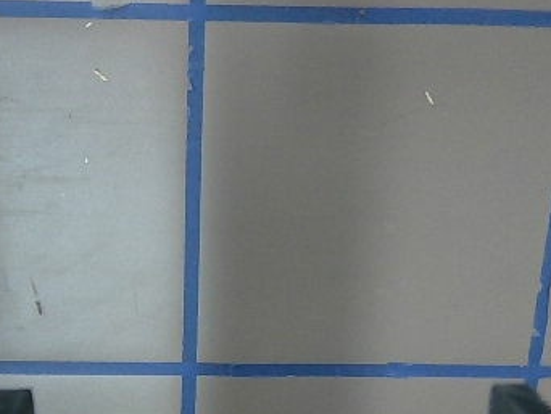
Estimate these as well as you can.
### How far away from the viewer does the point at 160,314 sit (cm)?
49.9 cm

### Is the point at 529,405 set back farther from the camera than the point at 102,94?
no

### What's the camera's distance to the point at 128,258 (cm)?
48.7 cm

